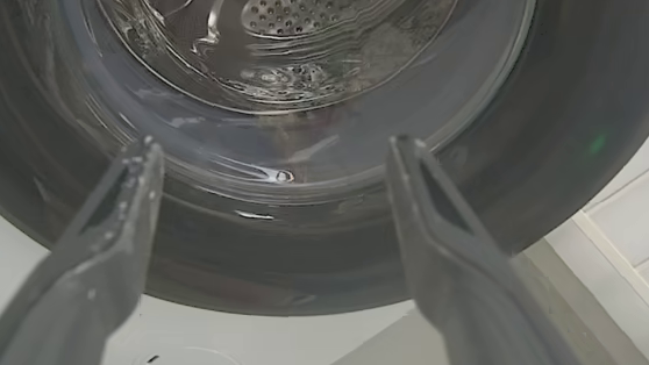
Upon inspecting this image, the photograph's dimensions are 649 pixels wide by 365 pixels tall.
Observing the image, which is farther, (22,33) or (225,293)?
(225,293)

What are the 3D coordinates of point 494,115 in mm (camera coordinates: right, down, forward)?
(122, -48, 413)

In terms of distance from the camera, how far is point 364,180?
1.483 ft

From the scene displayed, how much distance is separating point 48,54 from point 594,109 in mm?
372

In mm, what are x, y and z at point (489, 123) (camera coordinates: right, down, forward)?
(119, -43, 416)

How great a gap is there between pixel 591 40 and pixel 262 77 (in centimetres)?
24.0

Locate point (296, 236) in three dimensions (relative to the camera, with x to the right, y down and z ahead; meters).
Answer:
(-0.023, 0.043, 0.462)

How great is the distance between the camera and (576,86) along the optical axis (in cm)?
38.4

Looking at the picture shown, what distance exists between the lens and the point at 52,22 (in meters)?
0.358

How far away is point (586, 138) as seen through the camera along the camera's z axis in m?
0.402

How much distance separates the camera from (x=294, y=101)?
18.42 inches

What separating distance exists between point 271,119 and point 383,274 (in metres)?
0.156

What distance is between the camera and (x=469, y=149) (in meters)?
0.429

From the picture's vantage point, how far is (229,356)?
640 millimetres

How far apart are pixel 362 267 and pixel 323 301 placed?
0.045 m

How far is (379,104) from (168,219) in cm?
19.0

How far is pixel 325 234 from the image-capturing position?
0.463 m

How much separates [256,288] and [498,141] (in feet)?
0.734

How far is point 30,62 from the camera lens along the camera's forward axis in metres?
0.360
